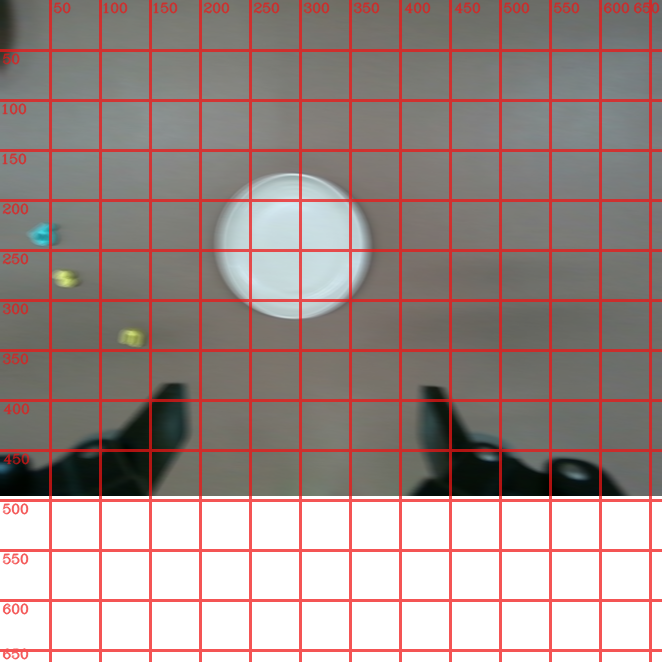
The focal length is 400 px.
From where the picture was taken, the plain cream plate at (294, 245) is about 55 cm away.
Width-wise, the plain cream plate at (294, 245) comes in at 20 cm.
